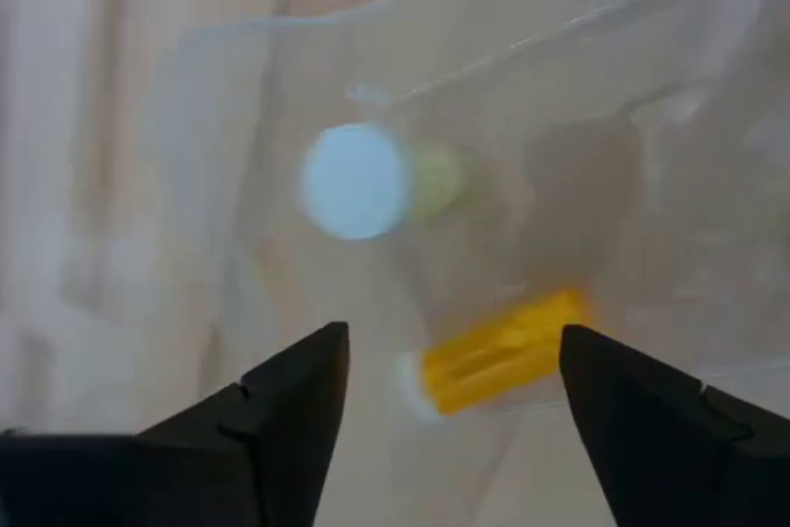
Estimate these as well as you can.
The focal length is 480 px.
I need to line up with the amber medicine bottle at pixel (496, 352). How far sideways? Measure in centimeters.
1.6 cm right

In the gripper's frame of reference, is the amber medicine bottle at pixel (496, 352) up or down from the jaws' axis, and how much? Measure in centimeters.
2.5 cm down

